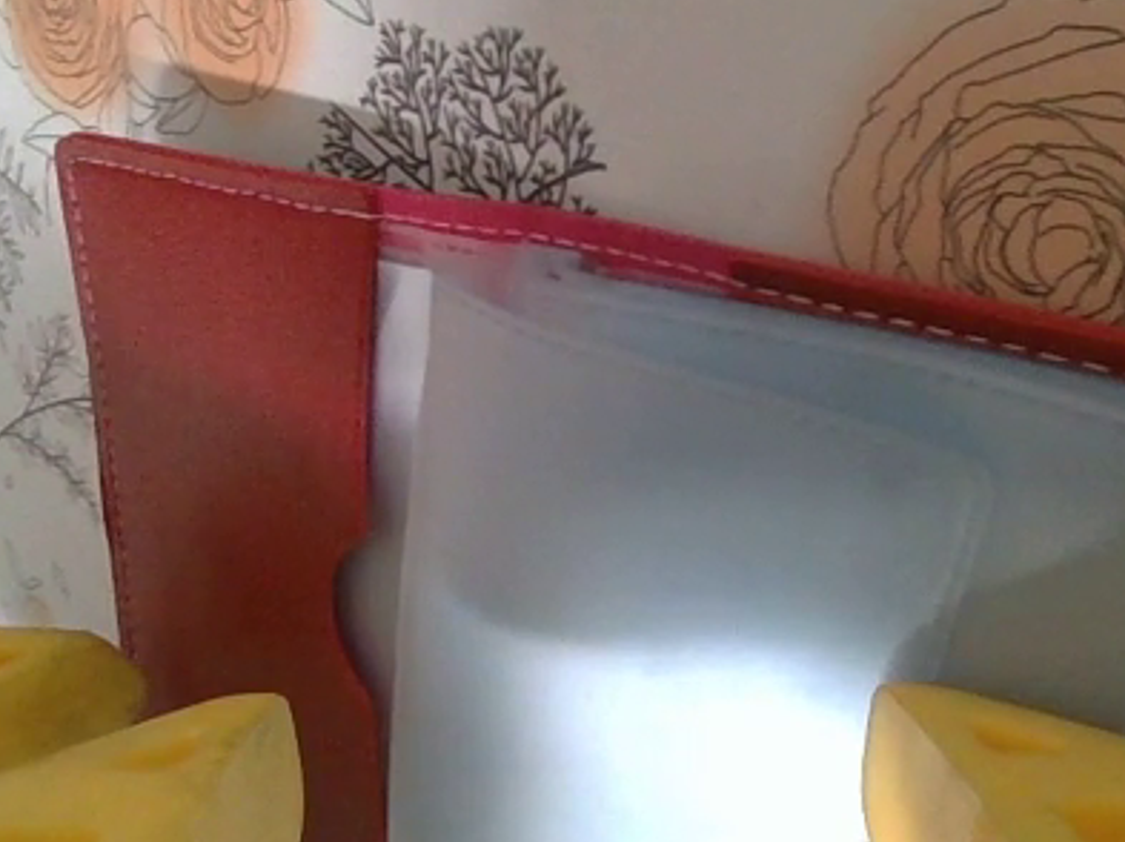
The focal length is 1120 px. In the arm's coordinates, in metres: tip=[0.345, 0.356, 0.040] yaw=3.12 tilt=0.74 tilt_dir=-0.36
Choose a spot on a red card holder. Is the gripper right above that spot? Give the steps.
Red card holder: pixel (227, 273)
Going straight down, the gripper lands at: (669, 679)
Gap right in the picture: about -0.068 m
Gap up in the picture: about 0.031 m
Picture right, in the arm's axes = (cos(yaw), sin(yaw)) = (cos(3.12), sin(3.12)) = (-1.000, 0.022)
Picture up, in the arm's axes = (-sin(yaw), cos(yaw)) = (-0.022, -1.000)
Move = gap right * picture right + gap up * picture up = -0.068 * (-1.000, 0.022) + 0.031 * (-0.022, -1.000) = (0.067, -0.032) m
Target = tip + move = (0.345, 0.356) + (0.067, -0.032) = (0.412, 0.324) m
Distance to move = sqrt(0.067^2 + (-0.032)^2) = 0.074 m
Lined up (within 0.02 m)? 0.074 >= 0.02, so no
